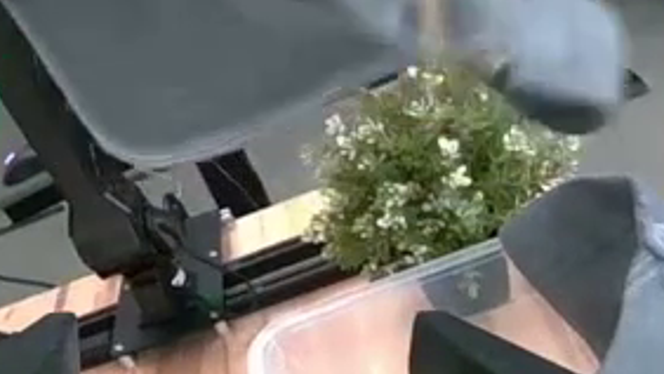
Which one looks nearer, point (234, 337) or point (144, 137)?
point (144, 137)

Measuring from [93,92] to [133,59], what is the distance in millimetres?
24

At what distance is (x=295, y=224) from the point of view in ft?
2.897

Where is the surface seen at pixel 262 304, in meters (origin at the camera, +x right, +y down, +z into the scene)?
(-0.072, 0.120, 0.779)

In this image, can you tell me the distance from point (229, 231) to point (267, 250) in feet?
0.346

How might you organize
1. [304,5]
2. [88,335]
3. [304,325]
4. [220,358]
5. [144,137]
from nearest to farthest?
1. [304,5]
2. [144,137]
3. [304,325]
4. [220,358]
5. [88,335]

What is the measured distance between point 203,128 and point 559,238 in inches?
9.55

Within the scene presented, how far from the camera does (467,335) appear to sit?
10.0 centimetres

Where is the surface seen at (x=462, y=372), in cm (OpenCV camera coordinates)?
(1.5, 2.2, 9.3)

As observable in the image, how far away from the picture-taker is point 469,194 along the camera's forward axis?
21.89 inches

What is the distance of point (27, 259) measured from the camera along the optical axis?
285.1 centimetres

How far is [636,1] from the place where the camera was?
305.0 cm

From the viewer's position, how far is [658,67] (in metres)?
2.624

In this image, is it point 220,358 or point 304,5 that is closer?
point 304,5

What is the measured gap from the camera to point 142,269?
0.763 metres

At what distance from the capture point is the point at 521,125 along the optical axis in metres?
0.598

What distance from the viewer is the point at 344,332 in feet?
1.669

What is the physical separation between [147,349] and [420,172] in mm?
376

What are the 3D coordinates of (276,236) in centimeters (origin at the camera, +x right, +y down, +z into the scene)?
(-6.5, 5.7, 87.7)

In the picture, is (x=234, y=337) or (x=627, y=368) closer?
(x=627, y=368)

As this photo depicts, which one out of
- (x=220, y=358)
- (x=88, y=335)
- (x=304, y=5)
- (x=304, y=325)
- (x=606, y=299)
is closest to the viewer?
(x=304, y=5)

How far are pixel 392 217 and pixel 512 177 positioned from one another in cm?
9.1

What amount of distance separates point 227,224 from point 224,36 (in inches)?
25.61
